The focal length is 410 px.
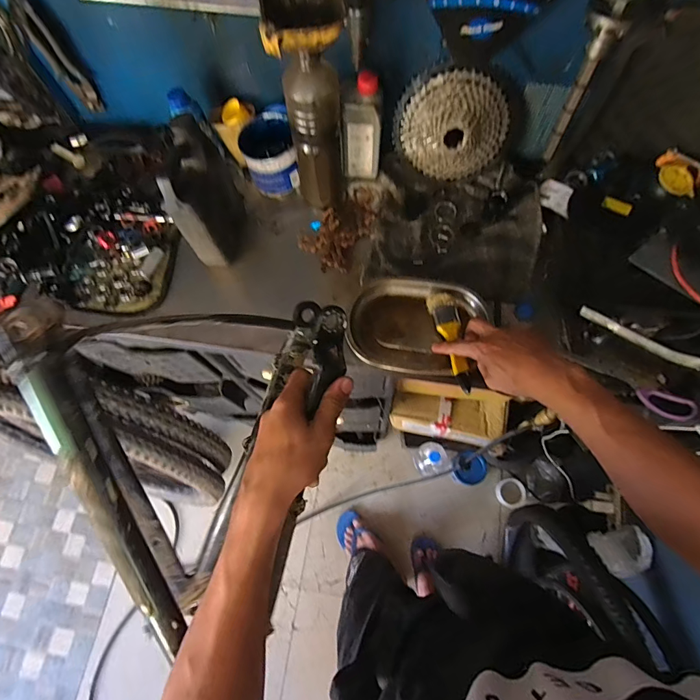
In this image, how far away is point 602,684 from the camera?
28.1cm

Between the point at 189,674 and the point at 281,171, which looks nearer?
the point at 189,674

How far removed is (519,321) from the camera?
0.647 m

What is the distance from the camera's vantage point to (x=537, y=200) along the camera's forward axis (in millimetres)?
677

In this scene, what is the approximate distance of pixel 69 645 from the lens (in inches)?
49.75

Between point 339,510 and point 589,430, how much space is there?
41.59 inches

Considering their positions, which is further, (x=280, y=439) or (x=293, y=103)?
(x=293, y=103)

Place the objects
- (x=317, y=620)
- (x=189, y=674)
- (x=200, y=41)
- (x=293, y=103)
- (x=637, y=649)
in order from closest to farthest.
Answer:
(x=189, y=674) → (x=293, y=103) → (x=200, y=41) → (x=637, y=649) → (x=317, y=620)

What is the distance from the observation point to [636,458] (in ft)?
1.328

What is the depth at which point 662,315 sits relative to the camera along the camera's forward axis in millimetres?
567

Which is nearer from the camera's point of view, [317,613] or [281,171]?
[281,171]

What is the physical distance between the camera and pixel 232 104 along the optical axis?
676mm

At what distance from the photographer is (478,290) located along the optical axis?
66.3 cm

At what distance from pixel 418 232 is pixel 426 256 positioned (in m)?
0.051

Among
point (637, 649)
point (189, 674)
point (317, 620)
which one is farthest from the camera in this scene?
point (317, 620)

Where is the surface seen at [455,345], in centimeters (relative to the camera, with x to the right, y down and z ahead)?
(14.4, -0.7, 55.5)

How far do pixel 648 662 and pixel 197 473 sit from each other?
0.978 meters

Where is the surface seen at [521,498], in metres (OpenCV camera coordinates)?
(0.552, 0.477, 1.309)

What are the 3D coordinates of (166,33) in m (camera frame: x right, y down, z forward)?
(-0.273, -0.471, 0.606)

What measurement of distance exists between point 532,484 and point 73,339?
1.349 m

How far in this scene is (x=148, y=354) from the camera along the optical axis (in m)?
0.725

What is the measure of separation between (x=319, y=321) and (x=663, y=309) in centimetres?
49.2

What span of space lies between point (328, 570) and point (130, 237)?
110.9 cm
